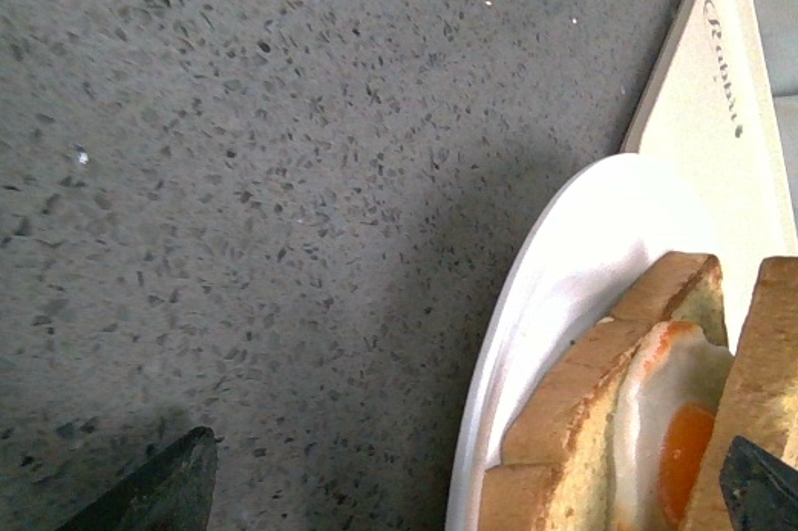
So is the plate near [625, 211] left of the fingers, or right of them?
Right

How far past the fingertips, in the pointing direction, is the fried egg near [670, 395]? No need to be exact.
0.08 m

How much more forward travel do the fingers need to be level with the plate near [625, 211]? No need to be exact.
0.10 m

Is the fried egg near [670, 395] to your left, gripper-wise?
No

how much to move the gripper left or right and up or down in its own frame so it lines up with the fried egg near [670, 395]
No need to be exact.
Right by 0.07 m, then down by 0.04 m

